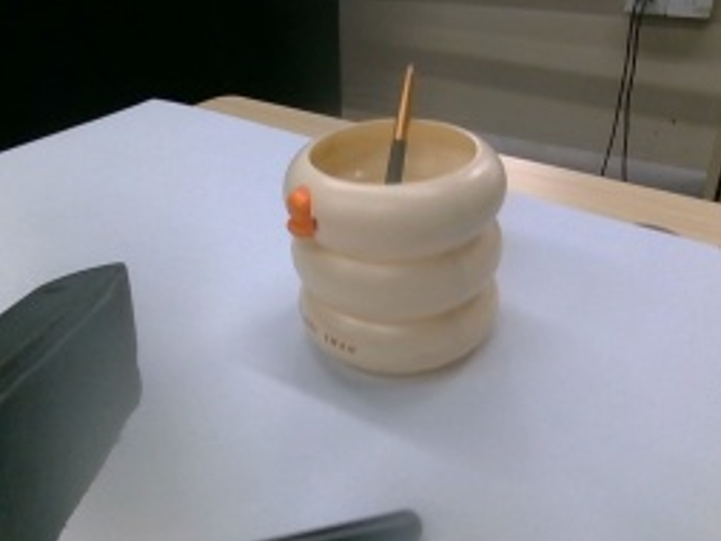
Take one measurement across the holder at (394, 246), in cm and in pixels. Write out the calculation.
Actual size: about 9.5 cm
Edge pixels: (292, 246), (500, 246)
Size in the image = 500 - 292 = 208 px
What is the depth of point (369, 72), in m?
1.812
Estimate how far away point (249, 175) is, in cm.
51.0
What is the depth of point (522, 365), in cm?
30.0
